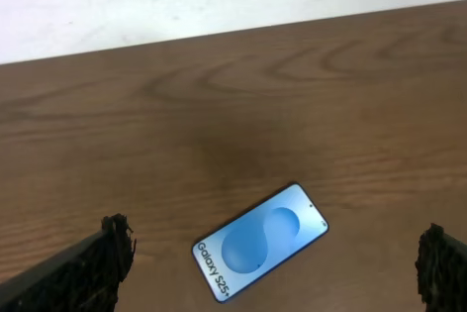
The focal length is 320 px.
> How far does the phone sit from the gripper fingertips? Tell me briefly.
approx 0.305 meters
